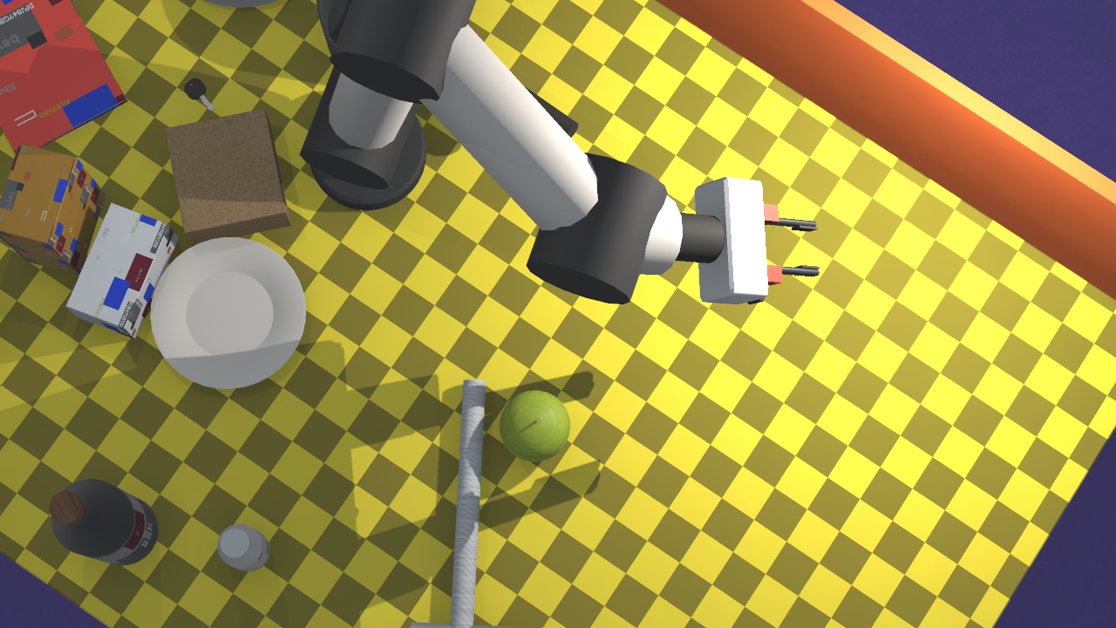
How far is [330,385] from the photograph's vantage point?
2.09m

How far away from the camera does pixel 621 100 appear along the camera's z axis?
2170 mm

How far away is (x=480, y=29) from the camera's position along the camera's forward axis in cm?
217.8

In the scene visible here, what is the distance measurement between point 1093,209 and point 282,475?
92.9 centimetres

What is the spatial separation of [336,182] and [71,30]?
0.36 meters

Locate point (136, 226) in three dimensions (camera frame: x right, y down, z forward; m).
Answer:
(-0.459, -0.095, 2.048)

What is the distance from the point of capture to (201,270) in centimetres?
210.2

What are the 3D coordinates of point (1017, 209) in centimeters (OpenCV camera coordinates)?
(52.7, -12.0, 216.1)

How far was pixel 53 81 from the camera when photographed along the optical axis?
2.13 meters

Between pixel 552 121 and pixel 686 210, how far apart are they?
48.6 cm

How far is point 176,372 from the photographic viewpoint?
2.09m

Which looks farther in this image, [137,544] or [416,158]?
[416,158]

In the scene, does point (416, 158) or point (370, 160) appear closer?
point (370, 160)

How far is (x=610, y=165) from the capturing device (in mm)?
1709

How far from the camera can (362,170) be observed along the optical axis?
6.518 feet

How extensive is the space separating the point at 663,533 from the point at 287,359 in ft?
1.50
